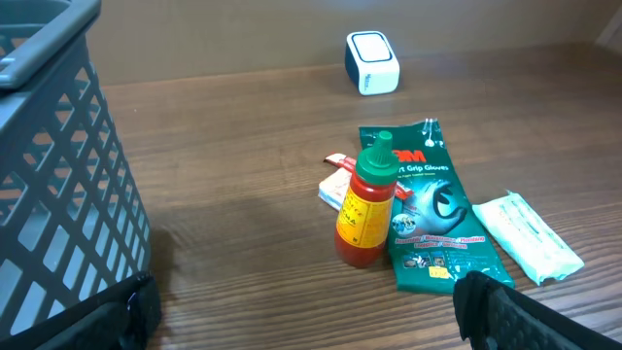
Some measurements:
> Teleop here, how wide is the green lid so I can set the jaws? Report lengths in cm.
3.6 centimeters
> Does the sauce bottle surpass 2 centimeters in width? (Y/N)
Y
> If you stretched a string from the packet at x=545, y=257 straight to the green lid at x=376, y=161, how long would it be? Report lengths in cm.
25.5 centimeters
